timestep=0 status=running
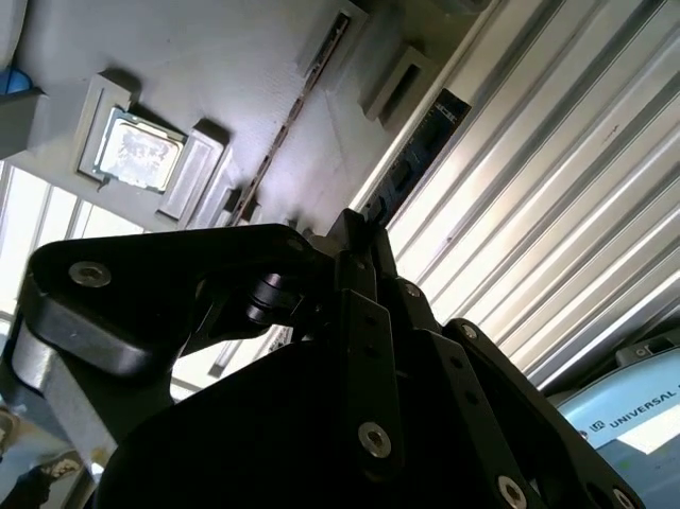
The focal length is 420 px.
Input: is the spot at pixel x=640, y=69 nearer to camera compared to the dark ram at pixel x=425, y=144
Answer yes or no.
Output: no
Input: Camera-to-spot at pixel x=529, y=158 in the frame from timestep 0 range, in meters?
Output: That's 0.229 meters.
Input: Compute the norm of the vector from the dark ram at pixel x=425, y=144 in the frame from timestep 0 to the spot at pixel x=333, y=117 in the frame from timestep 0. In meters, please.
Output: Somewhere around 0.095 meters.
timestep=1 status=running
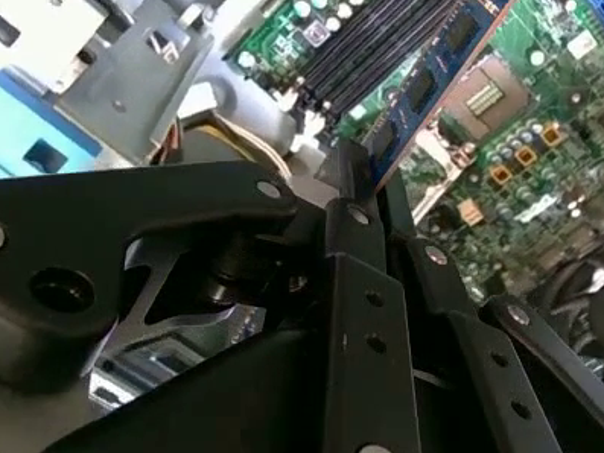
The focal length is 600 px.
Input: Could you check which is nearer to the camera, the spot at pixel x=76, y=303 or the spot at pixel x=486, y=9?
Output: That's the spot at pixel x=76, y=303.
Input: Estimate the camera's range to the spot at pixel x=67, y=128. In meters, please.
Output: The spot at pixel x=67, y=128 sits about 0.191 meters away.
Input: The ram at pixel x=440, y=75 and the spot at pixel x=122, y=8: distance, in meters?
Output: My estimate is 0.191 meters.
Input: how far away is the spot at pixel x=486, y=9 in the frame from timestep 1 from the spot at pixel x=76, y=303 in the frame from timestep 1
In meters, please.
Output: It comes to 0.101 meters.
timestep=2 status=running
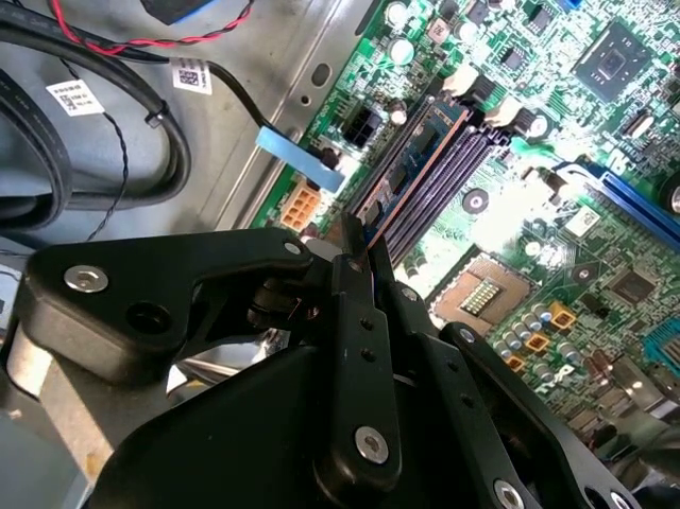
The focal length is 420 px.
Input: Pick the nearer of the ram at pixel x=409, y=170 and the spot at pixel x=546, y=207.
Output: Going with the ram at pixel x=409, y=170.
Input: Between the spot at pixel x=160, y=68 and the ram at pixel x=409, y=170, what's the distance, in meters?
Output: Looks like 0.106 meters.
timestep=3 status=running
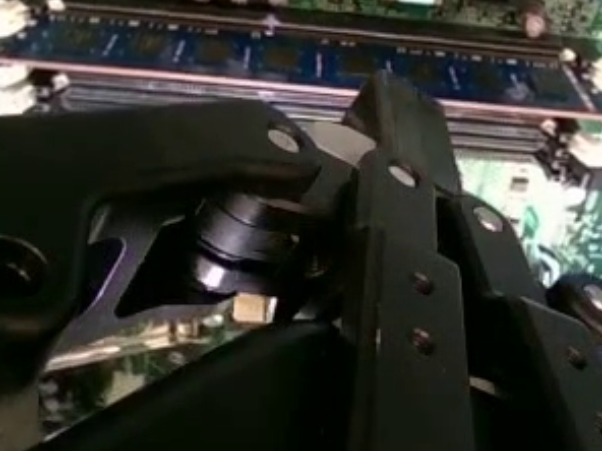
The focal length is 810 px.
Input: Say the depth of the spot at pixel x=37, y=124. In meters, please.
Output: It's roughly 0.089 meters from the lens.
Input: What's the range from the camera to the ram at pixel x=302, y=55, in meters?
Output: About 0.183 meters from the camera.
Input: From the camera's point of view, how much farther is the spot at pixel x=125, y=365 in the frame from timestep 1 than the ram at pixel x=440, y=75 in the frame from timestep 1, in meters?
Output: Close to 0.126 meters.
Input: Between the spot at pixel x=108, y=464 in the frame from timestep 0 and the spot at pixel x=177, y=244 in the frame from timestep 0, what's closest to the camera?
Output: The spot at pixel x=108, y=464 in the frame from timestep 0.
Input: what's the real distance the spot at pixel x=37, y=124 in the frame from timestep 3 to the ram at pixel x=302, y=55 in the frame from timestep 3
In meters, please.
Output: They're about 0.102 meters apart.
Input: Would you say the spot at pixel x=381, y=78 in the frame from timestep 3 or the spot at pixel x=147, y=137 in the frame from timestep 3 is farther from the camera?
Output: That's the spot at pixel x=381, y=78 in the frame from timestep 3.
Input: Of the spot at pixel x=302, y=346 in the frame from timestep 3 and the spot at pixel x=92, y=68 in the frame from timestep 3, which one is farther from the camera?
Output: The spot at pixel x=92, y=68 in the frame from timestep 3 is the more distant one.
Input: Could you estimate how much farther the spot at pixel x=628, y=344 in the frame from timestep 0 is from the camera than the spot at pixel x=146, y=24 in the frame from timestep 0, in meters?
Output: Around 0.109 meters deeper.
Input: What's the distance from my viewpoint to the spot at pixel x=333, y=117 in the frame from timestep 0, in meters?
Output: 0.212 meters.
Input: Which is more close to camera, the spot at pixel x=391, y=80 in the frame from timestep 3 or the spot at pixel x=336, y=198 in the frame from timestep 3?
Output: The spot at pixel x=336, y=198 in the frame from timestep 3 is closest.
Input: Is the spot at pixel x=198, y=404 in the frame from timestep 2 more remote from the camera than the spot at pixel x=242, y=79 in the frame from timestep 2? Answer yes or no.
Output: no
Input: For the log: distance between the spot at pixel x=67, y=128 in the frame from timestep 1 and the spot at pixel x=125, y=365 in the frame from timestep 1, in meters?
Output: Somewhere around 0.112 meters.
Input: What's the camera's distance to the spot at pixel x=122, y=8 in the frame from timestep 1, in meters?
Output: 0.273 meters, roughly.
